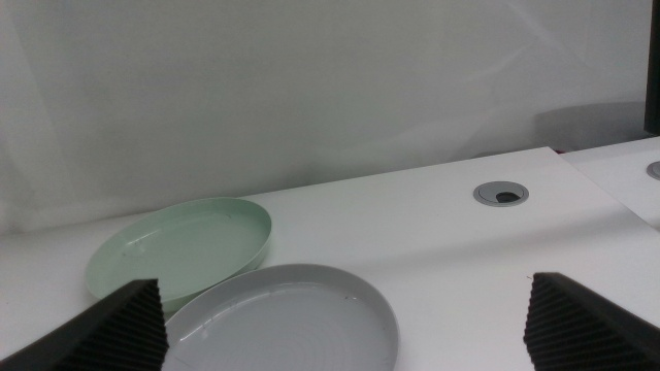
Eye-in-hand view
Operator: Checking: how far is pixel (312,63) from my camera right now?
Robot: It's roughly 22.2 in from the lens.
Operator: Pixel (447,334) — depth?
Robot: Around 13.5 in.
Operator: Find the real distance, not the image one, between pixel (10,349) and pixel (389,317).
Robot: That's roughly 12.6 in.
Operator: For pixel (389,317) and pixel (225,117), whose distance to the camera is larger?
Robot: My answer is pixel (225,117).
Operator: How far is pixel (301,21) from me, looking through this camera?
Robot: The depth is 21.2 in.
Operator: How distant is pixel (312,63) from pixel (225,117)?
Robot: ~5.0 in
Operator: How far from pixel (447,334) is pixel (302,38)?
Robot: Straight line: 14.5 in.
